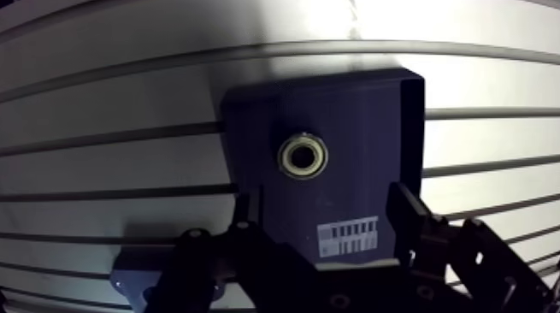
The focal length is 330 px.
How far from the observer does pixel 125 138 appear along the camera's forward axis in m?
0.229

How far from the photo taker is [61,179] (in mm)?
238

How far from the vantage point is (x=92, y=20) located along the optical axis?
0.187m

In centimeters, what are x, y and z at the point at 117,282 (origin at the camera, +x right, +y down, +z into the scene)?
(-15.6, 12.2, 27.2)

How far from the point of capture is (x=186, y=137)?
8.95 inches

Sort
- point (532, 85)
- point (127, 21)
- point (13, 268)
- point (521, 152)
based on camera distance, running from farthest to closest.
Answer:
point (13, 268) → point (521, 152) → point (532, 85) → point (127, 21)

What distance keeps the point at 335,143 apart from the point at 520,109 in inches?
6.87

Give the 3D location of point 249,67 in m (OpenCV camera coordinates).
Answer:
(-0.020, -0.058, 0.208)

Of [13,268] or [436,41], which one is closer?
[436,41]

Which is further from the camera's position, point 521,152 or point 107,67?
point 521,152

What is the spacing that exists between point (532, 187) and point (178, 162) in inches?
13.15

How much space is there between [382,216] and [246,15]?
0.183 metres

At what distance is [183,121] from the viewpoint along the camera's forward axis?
0.221 meters

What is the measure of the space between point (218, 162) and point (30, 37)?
18.3 centimetres

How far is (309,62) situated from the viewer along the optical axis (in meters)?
0.208

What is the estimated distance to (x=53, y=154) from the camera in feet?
0.749

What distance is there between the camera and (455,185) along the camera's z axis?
25.3 cm
